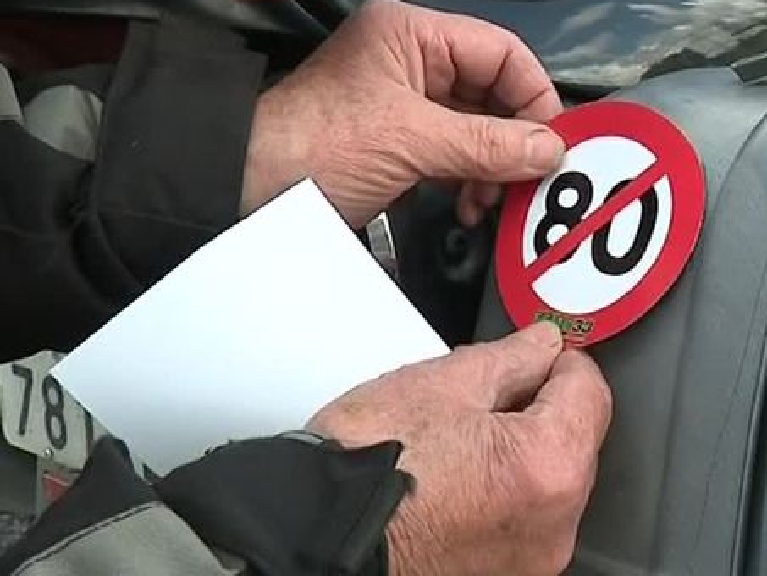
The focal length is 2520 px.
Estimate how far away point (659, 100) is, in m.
0.991
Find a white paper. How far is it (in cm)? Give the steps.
Position in the image: (249, 337)
Endpoints: (87, 405), (385, 273)
Apparent size = √((385 − 87)² + (405 − 273)²) = 326 px
True size ≈ 12.6 cm
Depth = focal length × true size / apparent size = 2520 × 12.6 / 326 = 97.4 cm
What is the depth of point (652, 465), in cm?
92.9
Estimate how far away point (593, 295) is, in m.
0.961
